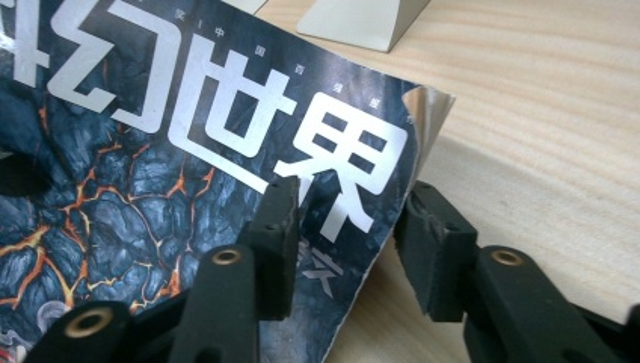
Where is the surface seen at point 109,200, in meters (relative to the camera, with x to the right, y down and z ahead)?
(-0.082, 0.007, 0.127)

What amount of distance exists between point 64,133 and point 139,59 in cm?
4.1

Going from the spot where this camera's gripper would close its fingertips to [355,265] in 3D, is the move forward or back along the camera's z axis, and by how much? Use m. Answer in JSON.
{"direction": "back", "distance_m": 0.020}

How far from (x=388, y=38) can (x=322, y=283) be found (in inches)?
6.17

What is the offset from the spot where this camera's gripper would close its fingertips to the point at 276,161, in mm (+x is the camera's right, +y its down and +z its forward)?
(-24, -16, 3)

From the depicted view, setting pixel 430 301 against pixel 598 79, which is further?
pixel 598 79

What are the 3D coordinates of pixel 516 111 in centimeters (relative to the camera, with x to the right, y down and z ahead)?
(8.8, -3.1, 14.4)

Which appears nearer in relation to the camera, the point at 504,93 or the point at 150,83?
the point at 150,83

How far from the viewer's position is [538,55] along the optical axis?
0.15m

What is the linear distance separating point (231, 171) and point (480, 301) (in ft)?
0.29

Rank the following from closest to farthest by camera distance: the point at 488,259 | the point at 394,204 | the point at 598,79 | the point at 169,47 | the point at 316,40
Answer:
1. the point at 488,259
2. the point at 394,204
3. the point at 169,47
4. the point at 598,79
5. the point at 316,40

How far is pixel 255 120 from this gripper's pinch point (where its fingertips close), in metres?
0.04

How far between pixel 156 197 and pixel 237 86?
2.08 inches

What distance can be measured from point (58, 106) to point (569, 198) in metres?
0.19

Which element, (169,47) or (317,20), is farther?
(317,20)

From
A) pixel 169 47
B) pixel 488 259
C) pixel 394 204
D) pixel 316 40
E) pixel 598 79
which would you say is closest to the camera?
pixel 488 259

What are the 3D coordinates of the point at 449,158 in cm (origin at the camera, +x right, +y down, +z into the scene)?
(5.9, -1.1, 14.7)

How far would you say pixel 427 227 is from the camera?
0.07 m

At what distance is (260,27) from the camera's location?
0.11 metres

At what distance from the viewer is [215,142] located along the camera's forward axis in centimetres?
11.4

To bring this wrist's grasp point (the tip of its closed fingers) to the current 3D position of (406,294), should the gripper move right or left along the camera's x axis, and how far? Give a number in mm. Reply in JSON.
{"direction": "right", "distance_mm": 25}

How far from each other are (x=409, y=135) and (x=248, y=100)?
60 mm

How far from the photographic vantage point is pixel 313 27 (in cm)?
23.0

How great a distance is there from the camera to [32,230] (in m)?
0.13

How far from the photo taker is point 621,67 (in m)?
0.14

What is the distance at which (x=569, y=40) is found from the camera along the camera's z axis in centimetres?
14.9

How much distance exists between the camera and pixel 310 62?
0.10 m
